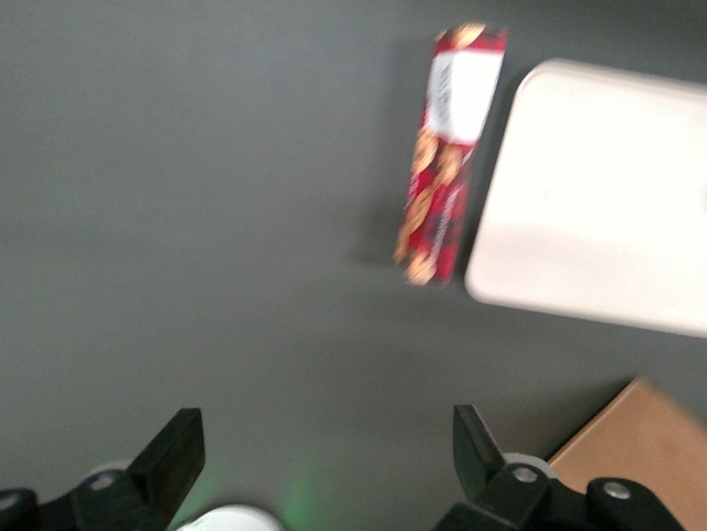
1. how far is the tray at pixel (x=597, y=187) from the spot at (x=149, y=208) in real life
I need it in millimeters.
Roughly 514 millimeters in a straight line.
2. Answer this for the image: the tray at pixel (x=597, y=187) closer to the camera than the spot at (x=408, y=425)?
yes
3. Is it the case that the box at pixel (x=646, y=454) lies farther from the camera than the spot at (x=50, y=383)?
no
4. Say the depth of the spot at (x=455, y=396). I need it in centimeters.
58.6 centimeters from the camera.
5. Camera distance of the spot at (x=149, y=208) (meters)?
0.496 meters or so.
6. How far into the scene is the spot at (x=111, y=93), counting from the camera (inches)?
Estimated at 17.9 inches.
